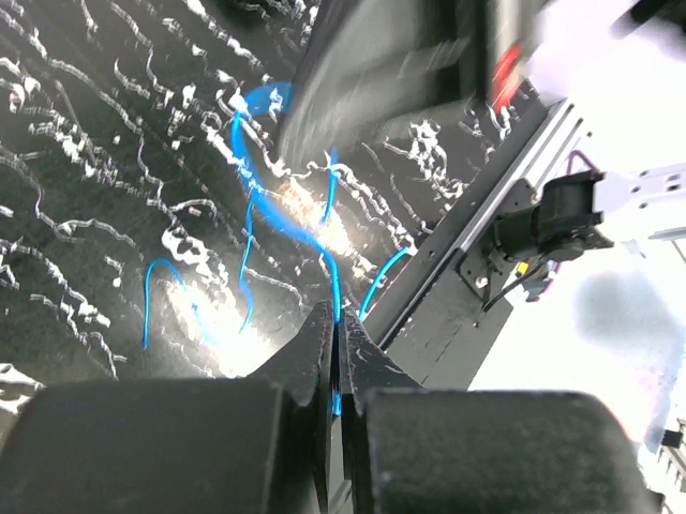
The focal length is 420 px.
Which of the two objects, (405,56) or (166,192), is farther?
(166,192)

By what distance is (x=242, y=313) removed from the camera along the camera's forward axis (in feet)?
1.293

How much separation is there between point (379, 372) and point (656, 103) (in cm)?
76.5

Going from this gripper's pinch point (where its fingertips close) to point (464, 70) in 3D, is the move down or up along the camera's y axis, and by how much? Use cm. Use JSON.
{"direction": "up", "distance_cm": 9.3}

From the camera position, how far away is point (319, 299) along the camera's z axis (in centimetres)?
43.4

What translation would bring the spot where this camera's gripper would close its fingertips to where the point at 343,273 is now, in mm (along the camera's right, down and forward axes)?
(1, -6, 302)

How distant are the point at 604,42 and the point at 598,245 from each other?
0.367 meters

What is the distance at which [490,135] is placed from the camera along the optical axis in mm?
594

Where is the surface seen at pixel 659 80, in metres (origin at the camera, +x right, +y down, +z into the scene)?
(0.463, -0.265, 0.608)

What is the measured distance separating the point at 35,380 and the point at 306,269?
24.2 cm

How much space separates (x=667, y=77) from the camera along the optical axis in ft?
1.966

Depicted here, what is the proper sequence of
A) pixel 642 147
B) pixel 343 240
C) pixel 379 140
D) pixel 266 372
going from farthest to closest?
pixel 642 147 > pixel 379 140 > pixel 343 240 > pixel 266 372

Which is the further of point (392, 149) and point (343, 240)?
point (392, 149)

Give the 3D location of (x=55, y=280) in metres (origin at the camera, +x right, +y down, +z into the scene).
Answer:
(-0.229, 0.015, 0.327)

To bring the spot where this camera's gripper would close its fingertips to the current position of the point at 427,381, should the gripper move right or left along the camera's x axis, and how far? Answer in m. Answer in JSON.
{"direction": "right", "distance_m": 0.018}

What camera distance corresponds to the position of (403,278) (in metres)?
0.489

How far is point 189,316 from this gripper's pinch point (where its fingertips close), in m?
0.262

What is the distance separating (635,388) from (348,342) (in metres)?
0.759

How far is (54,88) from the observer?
34.6 cm

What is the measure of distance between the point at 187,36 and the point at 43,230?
0.745ft

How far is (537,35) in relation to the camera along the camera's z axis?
0.512 feet

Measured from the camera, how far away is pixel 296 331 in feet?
0.367

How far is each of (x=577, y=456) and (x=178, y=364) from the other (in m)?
0.376

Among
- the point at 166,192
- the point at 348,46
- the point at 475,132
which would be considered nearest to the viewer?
the point at 348,46

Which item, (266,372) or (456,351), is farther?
(456,351)

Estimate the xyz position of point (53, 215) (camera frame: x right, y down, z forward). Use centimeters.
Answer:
(-23.5, -3.6, 33.3)

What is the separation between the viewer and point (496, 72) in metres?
0.153
